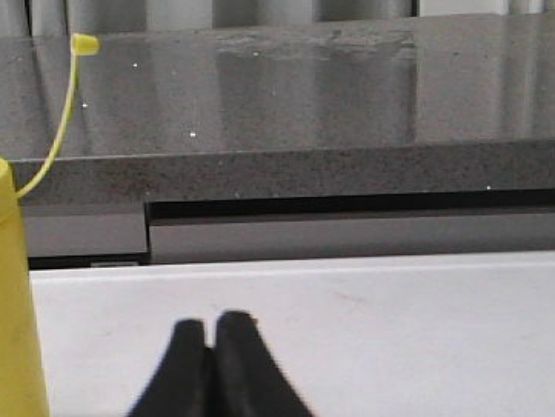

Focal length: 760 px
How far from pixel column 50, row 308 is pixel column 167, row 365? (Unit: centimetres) 48.5 cm
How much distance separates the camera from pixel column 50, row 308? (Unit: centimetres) 55.3 cm
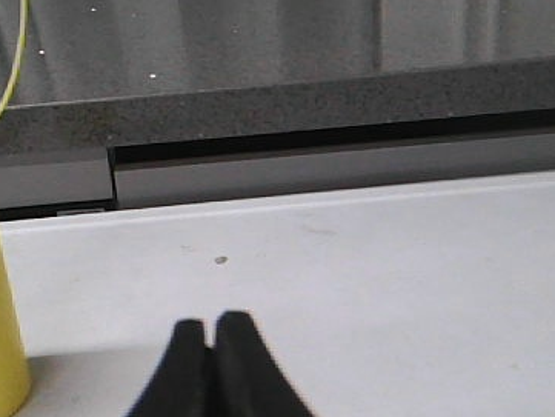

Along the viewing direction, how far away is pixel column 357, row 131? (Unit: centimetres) 61.9 cm
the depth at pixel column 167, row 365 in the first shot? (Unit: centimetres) 9.6 cm
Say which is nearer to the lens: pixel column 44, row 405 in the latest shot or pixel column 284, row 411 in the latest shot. pixel column 284, row 411 in the latest shot
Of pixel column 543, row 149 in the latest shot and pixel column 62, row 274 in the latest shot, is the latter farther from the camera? no
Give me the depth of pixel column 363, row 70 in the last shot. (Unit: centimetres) 58.3 cm
